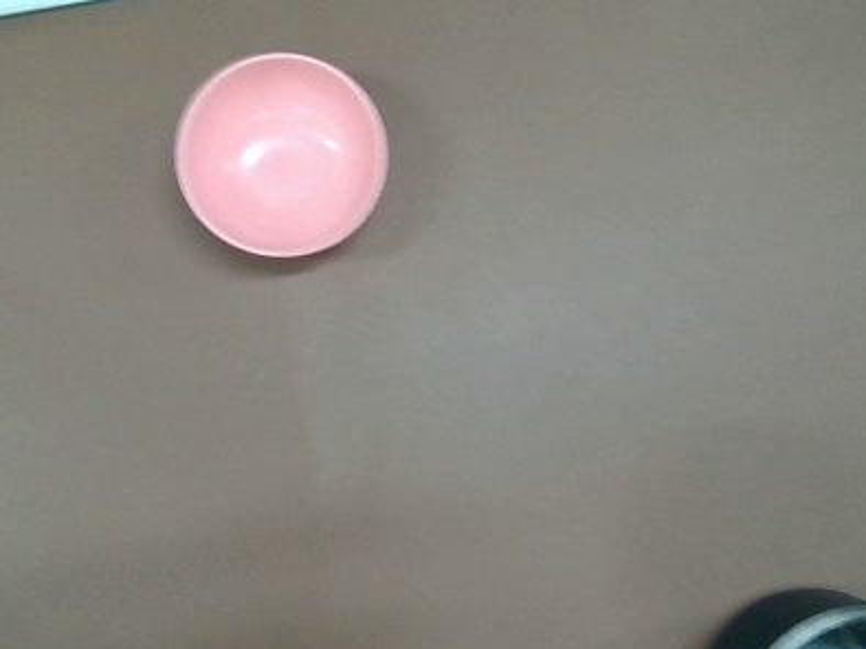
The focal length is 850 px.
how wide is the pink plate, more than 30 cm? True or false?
False.
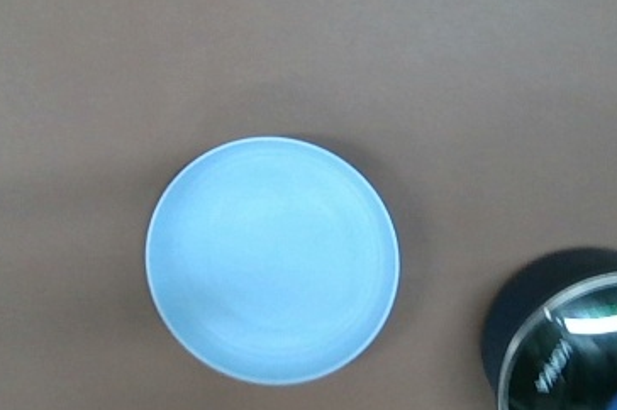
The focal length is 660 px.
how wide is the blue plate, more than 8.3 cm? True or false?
True.
